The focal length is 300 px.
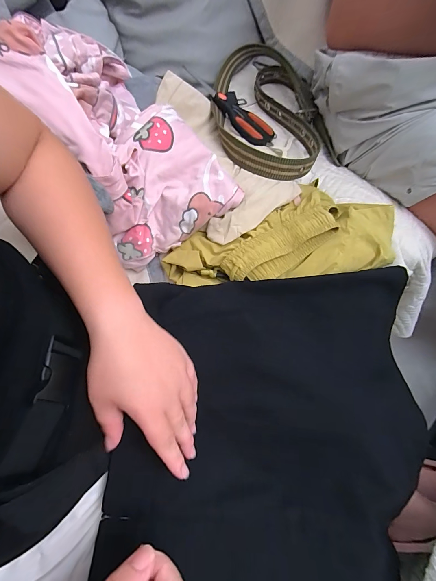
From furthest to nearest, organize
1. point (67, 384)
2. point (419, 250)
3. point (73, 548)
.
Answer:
1. point (419, 250)
2. point (73, 548)
3. point (67, 384)

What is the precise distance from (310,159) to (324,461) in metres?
0.421

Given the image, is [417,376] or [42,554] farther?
[417,376]

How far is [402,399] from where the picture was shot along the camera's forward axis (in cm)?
42.0

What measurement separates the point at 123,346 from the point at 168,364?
45mm

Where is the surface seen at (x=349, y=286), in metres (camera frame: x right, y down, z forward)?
(0.187, -0.005, 0.432)

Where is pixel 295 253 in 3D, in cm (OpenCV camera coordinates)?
(11.1, -5.2, 43.5)

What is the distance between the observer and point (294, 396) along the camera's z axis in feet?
1.108

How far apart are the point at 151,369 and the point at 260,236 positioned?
0.266 m

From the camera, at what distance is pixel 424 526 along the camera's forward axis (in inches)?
21.46

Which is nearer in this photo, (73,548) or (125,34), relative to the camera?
(73,548)

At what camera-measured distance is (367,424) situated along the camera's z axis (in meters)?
0.352

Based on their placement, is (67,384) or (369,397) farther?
(369,397)

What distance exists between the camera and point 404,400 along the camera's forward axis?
424 millimetres

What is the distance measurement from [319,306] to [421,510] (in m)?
0.466

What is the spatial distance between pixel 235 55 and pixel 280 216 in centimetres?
37.4

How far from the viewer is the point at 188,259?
1.457 ft

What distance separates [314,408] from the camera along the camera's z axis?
0.337m

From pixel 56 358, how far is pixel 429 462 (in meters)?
0.777

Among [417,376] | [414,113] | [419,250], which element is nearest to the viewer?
[414,113]

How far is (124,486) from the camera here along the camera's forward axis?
0.949 feet

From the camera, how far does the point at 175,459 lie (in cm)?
26.7

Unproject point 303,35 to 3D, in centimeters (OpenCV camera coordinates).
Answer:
(18.3, -54.9, 65.7)
